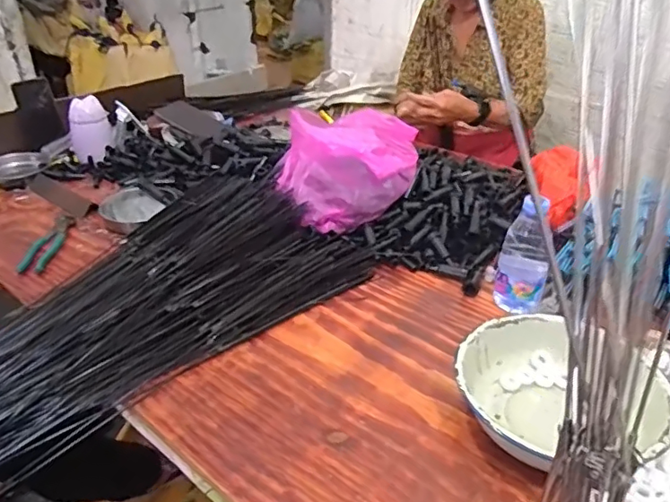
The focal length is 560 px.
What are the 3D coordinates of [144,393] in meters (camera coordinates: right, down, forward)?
(-0.215, 0.161, 0.633)

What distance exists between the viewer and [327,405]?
624mm

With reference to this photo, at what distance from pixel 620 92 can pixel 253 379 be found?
5.191ft

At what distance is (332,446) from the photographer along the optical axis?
57.6cm

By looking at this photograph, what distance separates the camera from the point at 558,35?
1.772 m

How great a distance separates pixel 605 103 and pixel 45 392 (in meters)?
1.731

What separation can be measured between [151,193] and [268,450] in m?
0.605

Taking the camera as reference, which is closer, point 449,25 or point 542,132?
point 449,25

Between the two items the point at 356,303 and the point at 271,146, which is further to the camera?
the point at 271,146

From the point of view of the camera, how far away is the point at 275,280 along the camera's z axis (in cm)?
79.0

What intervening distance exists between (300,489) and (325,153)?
19.83 inches

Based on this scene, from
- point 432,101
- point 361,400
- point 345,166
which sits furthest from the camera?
point 432,101

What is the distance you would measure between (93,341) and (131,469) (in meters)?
0.587

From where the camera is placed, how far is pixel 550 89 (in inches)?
71.46

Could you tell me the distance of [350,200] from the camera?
33.99 inches

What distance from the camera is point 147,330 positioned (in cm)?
68.8

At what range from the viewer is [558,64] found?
179.8cm

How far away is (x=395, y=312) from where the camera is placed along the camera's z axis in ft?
2.523

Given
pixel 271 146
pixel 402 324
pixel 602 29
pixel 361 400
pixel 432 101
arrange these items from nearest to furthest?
pixel 361 400
pixel 402 324
pixel 271 146
pixel 432 101
pixel 602 29

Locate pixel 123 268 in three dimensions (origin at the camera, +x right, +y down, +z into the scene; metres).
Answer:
(-0.302, 0.025, 0.800)

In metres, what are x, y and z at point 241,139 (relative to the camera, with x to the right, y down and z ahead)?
(-0.183, -0.219, 1.101)

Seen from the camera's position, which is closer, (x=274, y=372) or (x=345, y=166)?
(x=274, y=372)

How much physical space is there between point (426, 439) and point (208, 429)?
0.232 metres
